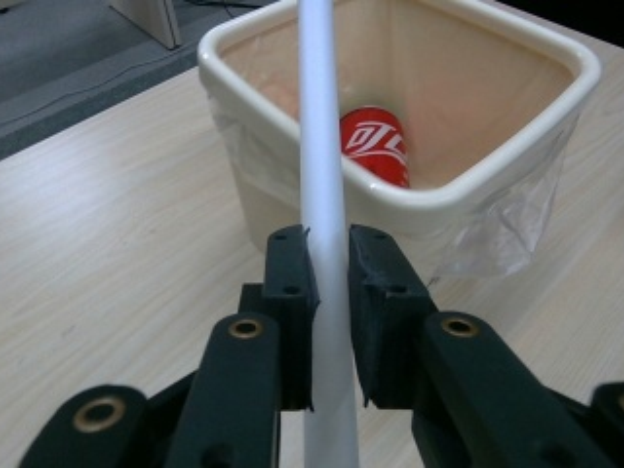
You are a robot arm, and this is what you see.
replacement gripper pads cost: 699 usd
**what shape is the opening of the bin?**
it's a rectangle with rounded corners.

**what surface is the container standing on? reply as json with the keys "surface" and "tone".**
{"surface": "wood-grain table", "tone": "light"}

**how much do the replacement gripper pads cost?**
they cost 699 usd.

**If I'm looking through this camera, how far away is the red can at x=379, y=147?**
Roughly 0.295 m.

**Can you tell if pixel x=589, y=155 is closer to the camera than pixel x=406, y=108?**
No.

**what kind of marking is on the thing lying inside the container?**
it has white lettering on a red background.

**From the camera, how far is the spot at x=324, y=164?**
Roughly 0.114 m.

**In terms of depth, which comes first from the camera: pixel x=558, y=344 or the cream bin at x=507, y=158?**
The cream bin at x=507, y=158.

